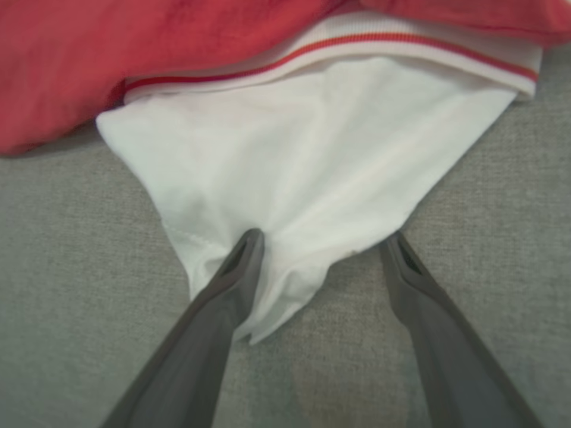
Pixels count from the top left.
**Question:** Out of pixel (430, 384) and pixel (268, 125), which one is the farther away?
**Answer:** pixel (268, 125)

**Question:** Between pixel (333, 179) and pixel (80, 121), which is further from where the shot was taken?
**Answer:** pixel (80, 121)

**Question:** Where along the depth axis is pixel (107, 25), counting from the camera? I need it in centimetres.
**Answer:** 11.3 cm

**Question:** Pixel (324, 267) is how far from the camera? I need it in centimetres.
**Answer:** 8.7 cm

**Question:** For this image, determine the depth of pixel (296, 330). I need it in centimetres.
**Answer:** 9.1 cm

